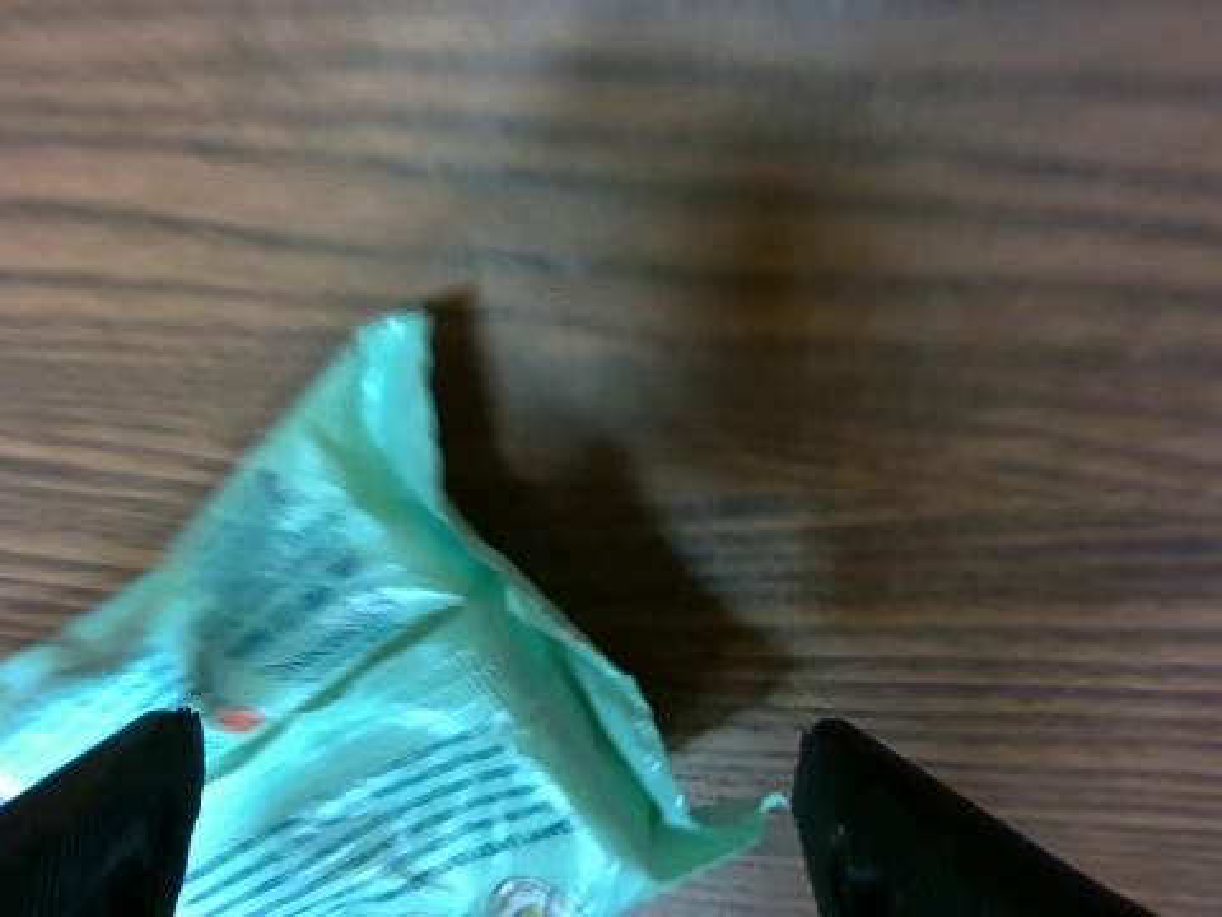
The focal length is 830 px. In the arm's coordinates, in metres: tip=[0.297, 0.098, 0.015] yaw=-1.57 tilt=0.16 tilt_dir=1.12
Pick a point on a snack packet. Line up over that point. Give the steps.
Snack packet: pixel (439, 778)
Going straight down, the gripper lands at: (511, 708)
Error right in the image ≈ -0.009 m
Error up in the image ≈ -0.012 m
Image right, in the arm's axes = (cos(yaw), sin(yaw)) = (cos(-1.57), sin(-1.57)) = (0.001, -1.000)
Image up, in the arm's axes = (-sin(yaw), cos(yaw)) = (1.000, 0.001)
Move = error right × image right + error up × image up = -0.009 × (0.001, -1.000) + (-0.012) × (1.000, 0.001) = (-0.012, 0.009) m
Target = tip + move = (0.297, 0.098) + (-0.012, 0.009) = (0.285, 0.107) m
Length of the move = √((-0.012)² + 0.009²) = 0.015 m
Lined up to begin with (within 0.02 m)? 0.015 < 0.02, so yes
